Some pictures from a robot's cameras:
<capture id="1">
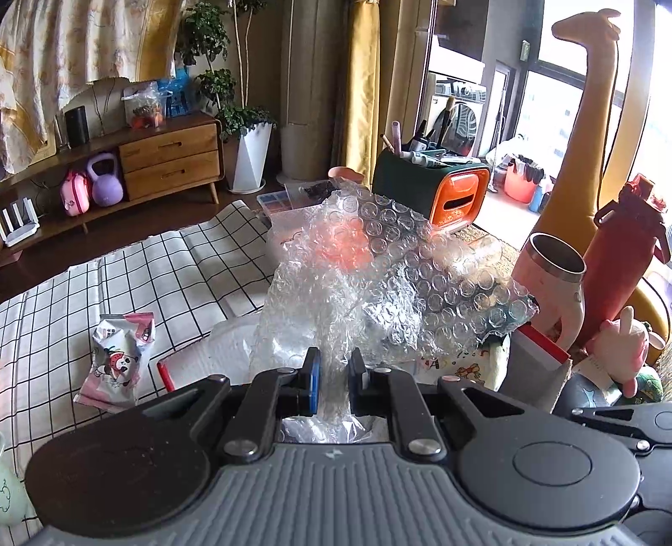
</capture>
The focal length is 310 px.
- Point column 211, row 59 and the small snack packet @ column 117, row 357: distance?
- 1.64 m
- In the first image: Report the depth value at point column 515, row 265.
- 0.35 m
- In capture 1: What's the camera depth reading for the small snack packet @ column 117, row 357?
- 0.29 m
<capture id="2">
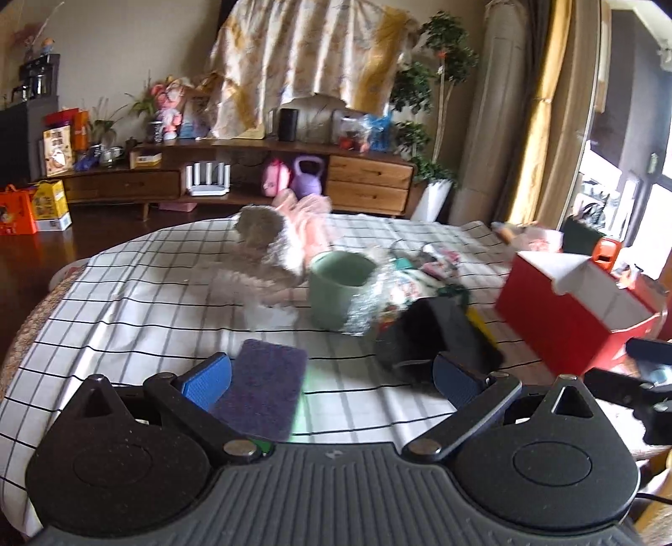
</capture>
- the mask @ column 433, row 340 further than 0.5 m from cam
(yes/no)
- no
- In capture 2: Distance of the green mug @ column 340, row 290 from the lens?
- 0.34 m
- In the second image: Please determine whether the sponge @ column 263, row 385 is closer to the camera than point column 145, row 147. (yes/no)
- yes
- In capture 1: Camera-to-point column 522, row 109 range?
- 2.19 m
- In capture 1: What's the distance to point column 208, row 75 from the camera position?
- 1.30 m
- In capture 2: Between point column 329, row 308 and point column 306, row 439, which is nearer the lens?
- point column 306, row 439
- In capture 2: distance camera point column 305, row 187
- 1.76 m
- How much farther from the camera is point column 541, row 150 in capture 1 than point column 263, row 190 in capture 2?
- 0.41 m
